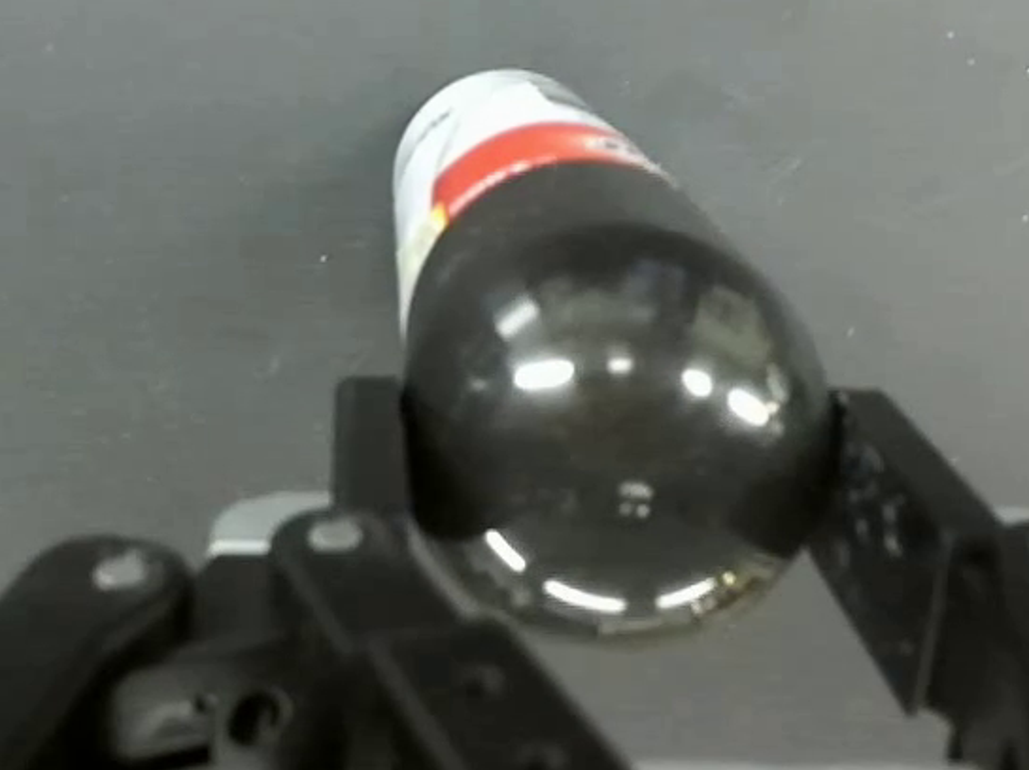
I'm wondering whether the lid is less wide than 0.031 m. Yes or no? No.
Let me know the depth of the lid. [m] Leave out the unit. 0.150
